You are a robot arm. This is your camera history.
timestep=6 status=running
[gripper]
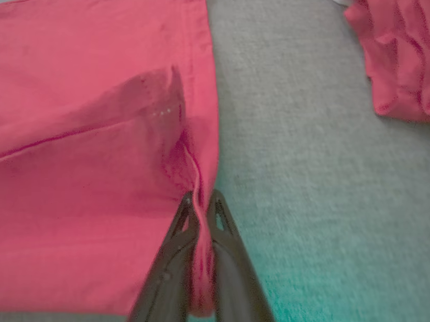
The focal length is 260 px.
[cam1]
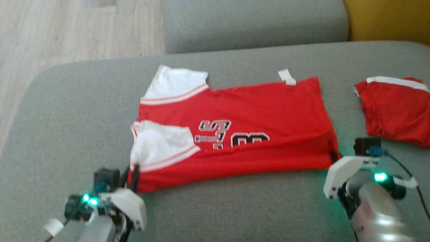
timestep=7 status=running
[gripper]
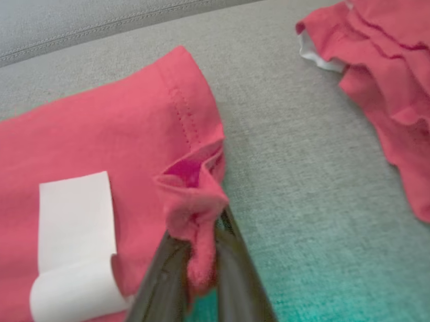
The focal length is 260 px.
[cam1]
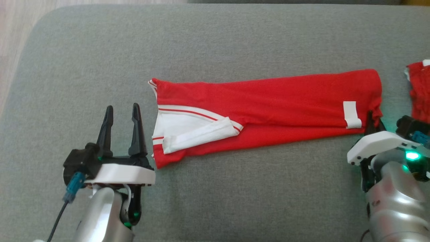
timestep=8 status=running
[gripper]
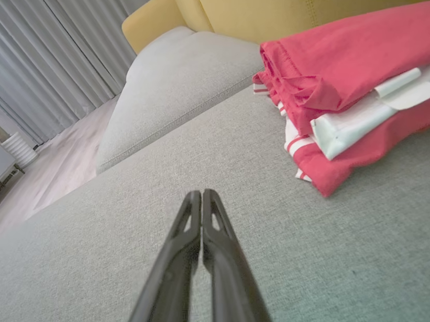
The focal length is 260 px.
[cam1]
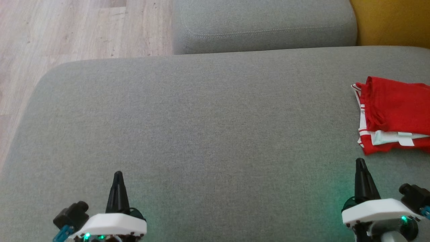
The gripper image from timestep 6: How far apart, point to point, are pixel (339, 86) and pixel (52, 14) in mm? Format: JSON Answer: {"answer_mm": 206}
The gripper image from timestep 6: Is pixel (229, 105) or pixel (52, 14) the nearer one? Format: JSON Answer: {"answer": "pixel (229, 105)"}
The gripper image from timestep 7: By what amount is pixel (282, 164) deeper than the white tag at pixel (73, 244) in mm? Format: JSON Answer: {"answer_mm": 25}
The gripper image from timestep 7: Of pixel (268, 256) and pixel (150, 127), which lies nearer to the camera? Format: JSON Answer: {"answer": "pixel (268, 256)"}
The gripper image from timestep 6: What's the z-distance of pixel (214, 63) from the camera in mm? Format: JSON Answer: {"answer_mm": 142}
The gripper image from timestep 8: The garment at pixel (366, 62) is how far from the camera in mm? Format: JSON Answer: {"answer_mm": 191}
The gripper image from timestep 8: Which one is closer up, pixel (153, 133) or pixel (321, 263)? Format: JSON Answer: {"answer": "pixel (321, 263)"}
